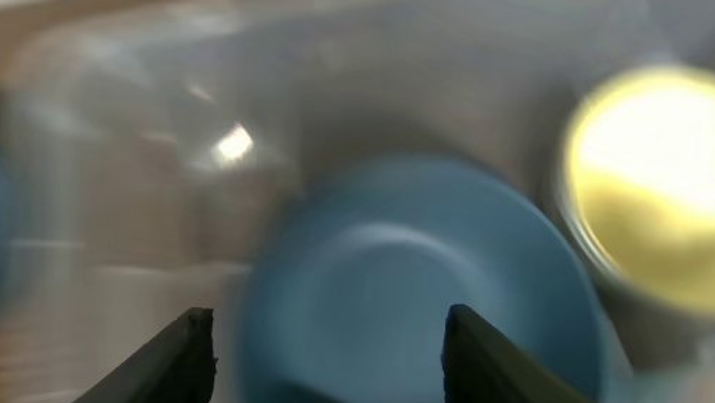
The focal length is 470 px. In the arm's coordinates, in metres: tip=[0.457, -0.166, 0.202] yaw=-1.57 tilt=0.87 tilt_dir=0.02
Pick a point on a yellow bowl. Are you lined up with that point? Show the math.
Yellow bowl: at (664, 179)
Where the gripper would land if lowered straight down: (322, 356)
Gap right in the image ≈ 0.203 m
Gap up in the image ≈ 0.097 m
Image right, in the arm's axes = (cos(yaw), sin(yaw)) = (cos(-1.57), sin(-1.57)) = (0.001, -1.000)
Image up, in the arm's axes = (-sin(yaw), cos(yaw)) = (1.000, 0.001)
Move = gap right × image right + gap up × image up = 0.203 × (0.001, -1.000) + 0.097 × (1.000, 0.001) = (0.097, -0.203) m
Goal = tip + move = (0.457, -0.166) + (0.097, -0.203) = (0.554, -0.369) m
Distance to move = √(0.097² + (-0.203)²) = 0.225 m
Lined up (within 0.02 m)? 0.225 ≥ 0.02, so no
